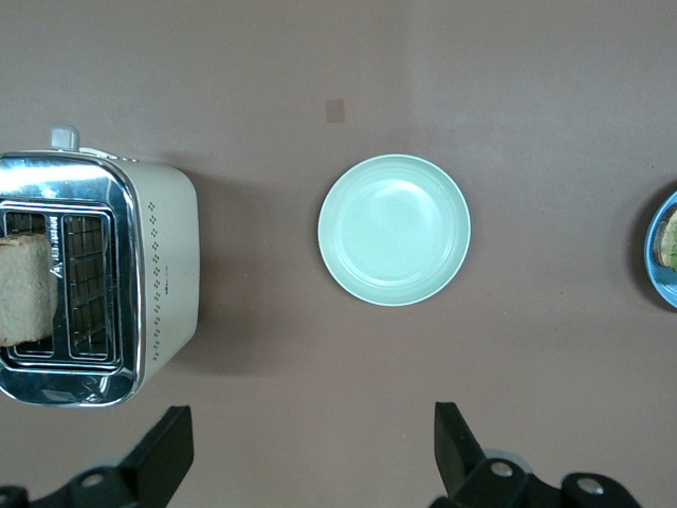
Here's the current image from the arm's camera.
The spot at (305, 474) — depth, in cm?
The depth is 61.8 cm.
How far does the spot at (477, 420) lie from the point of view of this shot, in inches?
Looks like 23.8 in.
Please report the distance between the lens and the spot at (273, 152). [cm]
Roughly 54.0 cm from the viewpoint.
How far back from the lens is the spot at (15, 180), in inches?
Depth: 14.3 in.
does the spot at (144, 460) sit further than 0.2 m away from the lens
no
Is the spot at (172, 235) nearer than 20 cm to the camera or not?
no
